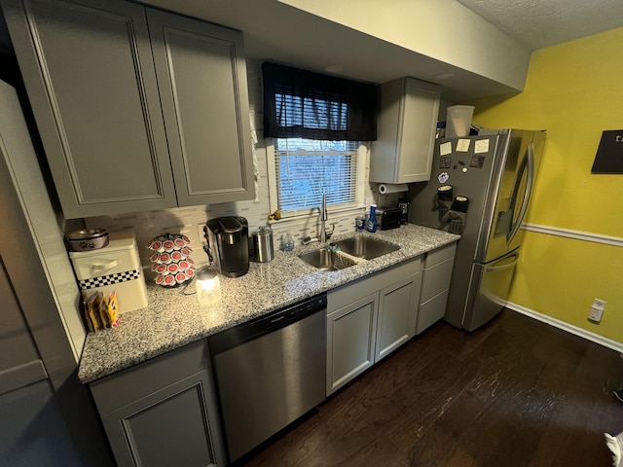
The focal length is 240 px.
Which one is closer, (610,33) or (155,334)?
(155,334)

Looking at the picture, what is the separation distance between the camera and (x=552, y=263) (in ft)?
7.34

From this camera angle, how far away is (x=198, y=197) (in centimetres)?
114

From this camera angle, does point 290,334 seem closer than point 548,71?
Yes

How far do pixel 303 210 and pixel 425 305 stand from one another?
1315mm

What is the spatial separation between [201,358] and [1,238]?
0.72 metres

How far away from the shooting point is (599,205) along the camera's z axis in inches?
76.4

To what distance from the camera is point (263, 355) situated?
115 cm

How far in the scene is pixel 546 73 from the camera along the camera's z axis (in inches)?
80.4

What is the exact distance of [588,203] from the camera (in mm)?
1986

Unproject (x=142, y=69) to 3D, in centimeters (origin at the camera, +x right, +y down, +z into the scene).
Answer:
(-65, -63, 93)

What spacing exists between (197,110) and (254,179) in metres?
0.40

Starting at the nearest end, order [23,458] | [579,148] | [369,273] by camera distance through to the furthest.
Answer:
[23,458] < [369,273] < [579,148]

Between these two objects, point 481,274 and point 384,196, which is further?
point 384,196

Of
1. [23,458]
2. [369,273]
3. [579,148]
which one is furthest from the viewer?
[579,148]

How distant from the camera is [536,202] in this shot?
2254mm

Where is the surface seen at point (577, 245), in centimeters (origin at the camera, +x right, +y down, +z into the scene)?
(229, 10, 208)

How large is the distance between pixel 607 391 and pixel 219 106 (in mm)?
3013

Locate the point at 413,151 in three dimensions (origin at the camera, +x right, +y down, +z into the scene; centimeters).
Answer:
(86, -69, 204)

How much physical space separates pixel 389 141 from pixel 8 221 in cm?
214

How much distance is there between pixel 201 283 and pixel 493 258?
224 cm

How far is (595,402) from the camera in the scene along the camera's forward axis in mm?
1588

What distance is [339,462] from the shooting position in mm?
1293
